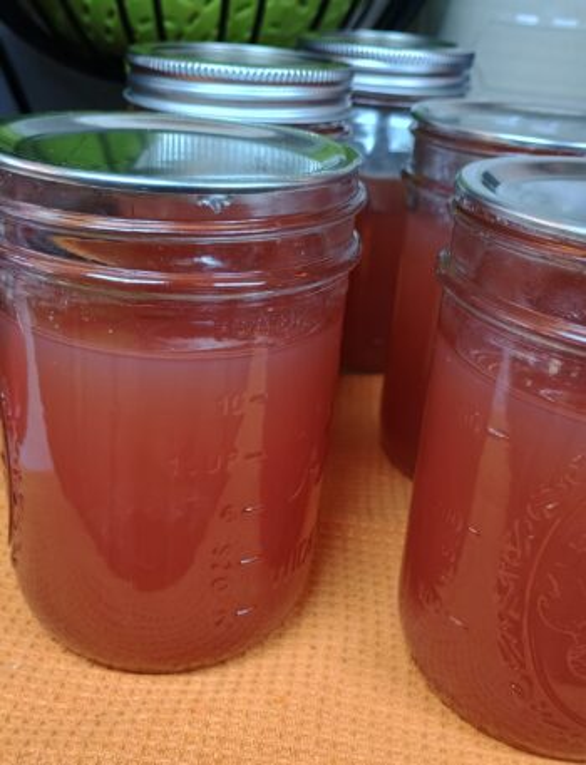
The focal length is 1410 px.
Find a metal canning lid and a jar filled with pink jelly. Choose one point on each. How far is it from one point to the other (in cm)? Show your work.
Metal canning lid: pixel (236, 82), depth ≈ 52.7 cm
Jar filled with pink jelly: pixel (384, 161), depth ≈ 59.8 cm
Gap across the image ≈ 6.2 cm
Depth gap = 59.8 − 52.7 = 7.1 cm
Straight-line distance = √(gap across the image² + depth gap²) = √(6.2² + 7.1²) = 9.4 cm
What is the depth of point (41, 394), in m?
0.423
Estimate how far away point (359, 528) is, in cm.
51.2
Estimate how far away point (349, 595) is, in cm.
48.1
